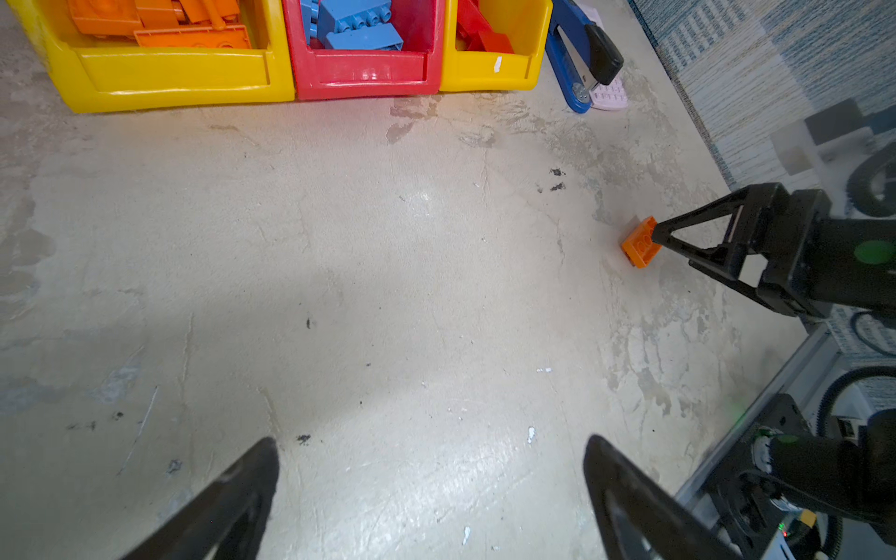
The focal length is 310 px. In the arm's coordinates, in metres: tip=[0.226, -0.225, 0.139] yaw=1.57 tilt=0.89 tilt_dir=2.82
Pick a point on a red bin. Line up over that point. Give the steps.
Red bin: at (334, 74)
Going straight down, the gripper lands at: (357, 422)
Gap right in the image: about -0.040 m
Gap up in the image: about 0.220 m
Image right, in the arm's axes = (cos(yaw), sin(yaw)) = (cos(1.57), sin(1.57)) = (0.001, 1.000)
Image up, in the arm's axes = (-sin(yaw), cos(yaw)) = (-1.000, 0.001)
Move = gap right * image right + gap up * image up = -0.040 * (0.001, 1.000) + 0.220 * (-1.000, 0.001) = (-0.220, -0.040) m
Goal = tip + move = (0.226, -0.225) + (-0.220, -0.040) = (0.006, -0.265) m
Distance to move = sqrt((-0.220)^2 + (-0.040)^2) = 0.224 m
Lined up to begin with (within 0.02 m)? 0.224 >= 0.02, so no
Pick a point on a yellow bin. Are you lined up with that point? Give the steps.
Yellow bin: at (107, 74)
Going straight down, the gripper lands at: (357, 422)
Gap right in the image: about -0.156 m
Gap up in the image: about 0.171 m
Image right, in the arm's axes = (cos(yaw), sin(yaw)) = (cos(1.57), sin(1.57)) = (0.001, 1.000)
Image up, in the arm's axes = (-sin(yaw), cos(yaw)) = (-1.000, 0.001)
Move = gap right * image right + gap up * image up = -0.156 * (0.001, 1.000) + 0.171 * (-1.000, 0.001) = (-0.171, -0.156) m
Goal = tip + move = (0.226, -0.225) + (-0.171, -0.156) = (0.055, -0.381) m
Distance to move = sqrt((-0.171)^2 + (-0.156)^2) = 0.231 m
Lined up (within 0.02 m)? 0.231 >= 0.02, so no
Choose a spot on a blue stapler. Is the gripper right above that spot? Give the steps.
Blue stapler: at (583, 53)
Going straight down, the gripper lands at: (357, 422)
Gap right in the image: about 0.230 m
Gap up in the image: about 0.367 m
Image right, in the arm's axes = (cos(yaw), sin(yaw)) = (cos(1.57), sin(1.57)) = (0.001, 1.000)
Image up, in the arm's axes = (-sin(yaw), cos(yaw)) = (-1.000, 0.001)
Move = gap right * image right + gap up * image up = 0.230 * (0.001, 1.000) + 0.367 * (-1.000, 0.001) = (-0.367, 0.230) m
Goal = tip + move = (0.226, -0.225) + (-0.367, 0.230) = (-0.141, 0.005) m
Distance to move = sqrt((-0.367)^2 + 0.230^2) = 0.433 m
Lined up (within 0.02 m)? 0.433 >= 0.02, so no
